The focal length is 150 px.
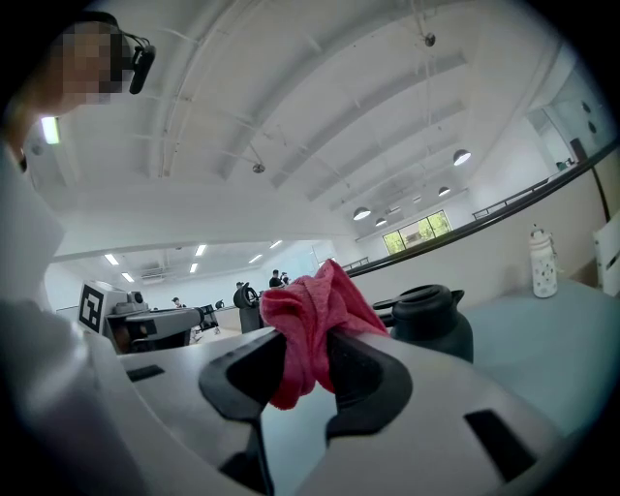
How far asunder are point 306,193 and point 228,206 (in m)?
2.656

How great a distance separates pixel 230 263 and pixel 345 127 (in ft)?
19.016

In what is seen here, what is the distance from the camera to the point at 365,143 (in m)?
3.150

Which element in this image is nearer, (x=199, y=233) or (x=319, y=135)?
(x=199, y=233)

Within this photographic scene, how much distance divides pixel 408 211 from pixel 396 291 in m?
6.054

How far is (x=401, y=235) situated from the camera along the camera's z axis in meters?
5.481

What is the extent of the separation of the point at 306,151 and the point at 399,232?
482.9 centimetres

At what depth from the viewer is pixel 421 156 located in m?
3.593

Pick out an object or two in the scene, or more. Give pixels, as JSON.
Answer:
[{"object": "pink cloth", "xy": [313, 308]}]

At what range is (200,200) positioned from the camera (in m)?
2.226

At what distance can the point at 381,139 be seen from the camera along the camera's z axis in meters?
3.045

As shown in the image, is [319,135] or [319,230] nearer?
[319,135]

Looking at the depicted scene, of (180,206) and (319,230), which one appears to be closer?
(180,206)

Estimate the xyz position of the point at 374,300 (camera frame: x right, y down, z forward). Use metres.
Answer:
(0.263, 0.193, 0.548)

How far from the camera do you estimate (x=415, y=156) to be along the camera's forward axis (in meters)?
3.676

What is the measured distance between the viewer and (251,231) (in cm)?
297.4

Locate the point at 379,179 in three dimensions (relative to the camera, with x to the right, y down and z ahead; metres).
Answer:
(2.452, -2.570, 4.541)

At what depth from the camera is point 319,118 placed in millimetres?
2247
